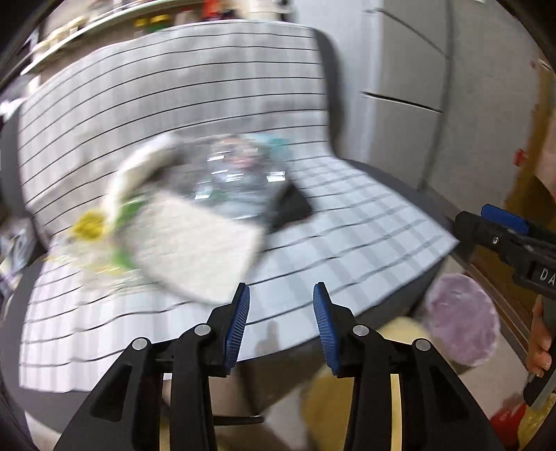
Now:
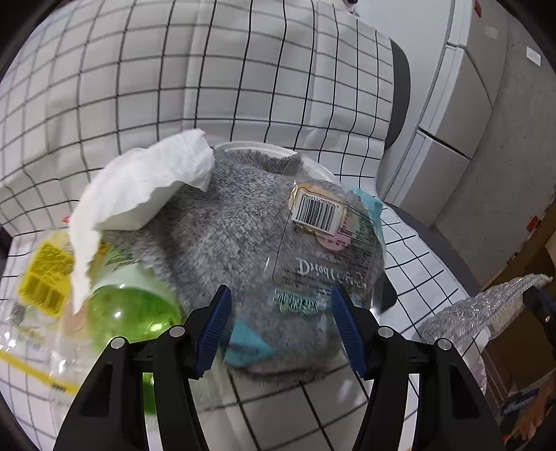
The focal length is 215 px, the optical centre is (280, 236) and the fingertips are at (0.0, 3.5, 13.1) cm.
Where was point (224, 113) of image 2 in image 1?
[188, 121]
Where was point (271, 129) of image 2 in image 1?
[225, 124]
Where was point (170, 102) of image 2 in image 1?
[152, 123]
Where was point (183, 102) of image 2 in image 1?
[160, 121]
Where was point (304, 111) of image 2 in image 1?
[246, 105]
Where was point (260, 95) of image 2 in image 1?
[210, 104]
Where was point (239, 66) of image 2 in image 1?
[190, 90]
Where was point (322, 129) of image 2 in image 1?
[265, 114]
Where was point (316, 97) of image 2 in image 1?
[253, 93]
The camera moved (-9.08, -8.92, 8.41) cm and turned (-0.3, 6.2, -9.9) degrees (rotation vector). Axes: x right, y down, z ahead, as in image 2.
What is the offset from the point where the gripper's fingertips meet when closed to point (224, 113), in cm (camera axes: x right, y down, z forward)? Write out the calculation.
Match in image 1: (188, 121)
Lens distortion: too large to triangulate
Depth by eye ≈ 21.6 cm
Right of the camera ≈ -6.6 cm
Down from the camera ≈ -14.5 cm
From the fingertips = (right, down, depth) − fingertips = (-6.6, -14.5, 21.6) − (0.0, 3.5, 13.1) = (-6.6, -18.0, 8.5) cm
Between the fingers? no
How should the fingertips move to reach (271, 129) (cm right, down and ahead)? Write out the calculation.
Match in image 1: (225, 124)
Lens distortion: too large to triangulate
Depth by eye ≈ 25.7 cm
Right of the camera ≈ -1.1 cm
Down from the camera ≈ -14.0 cm
From the fingertips = (right, down, depth) − fingertips = (-1.1, -14.0, 25.7) − (0.0, 3.5, 13.1) = (-1.1, -17.5, 12.6) cm
Between the fingers? no
